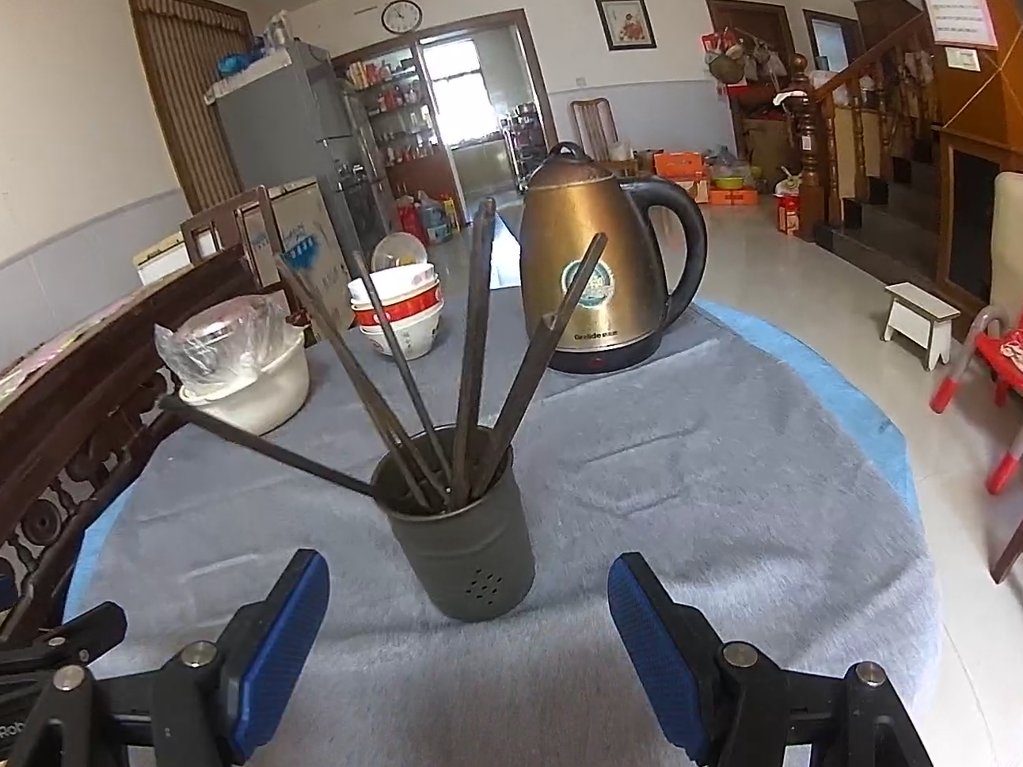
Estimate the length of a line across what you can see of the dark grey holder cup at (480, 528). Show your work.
Real size ≈ 7.3 cm
Endpoints: (400, 545), (525, 519)
Size in the image = sqrt((525 - 400)^2 + (545 - 519)^2) = 128 px
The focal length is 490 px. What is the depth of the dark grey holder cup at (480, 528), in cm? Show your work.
Depth = focal length * real size / size in the image = 490 * 7.3 / 128 = 27.9 cm
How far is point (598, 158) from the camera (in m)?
3.885
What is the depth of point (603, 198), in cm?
42.8
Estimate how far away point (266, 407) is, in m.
0.559
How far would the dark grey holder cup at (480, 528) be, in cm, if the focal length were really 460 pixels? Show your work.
Depth = focal length * real size / size in the image = 460 * 7.3 / 128 = 26.2 cm
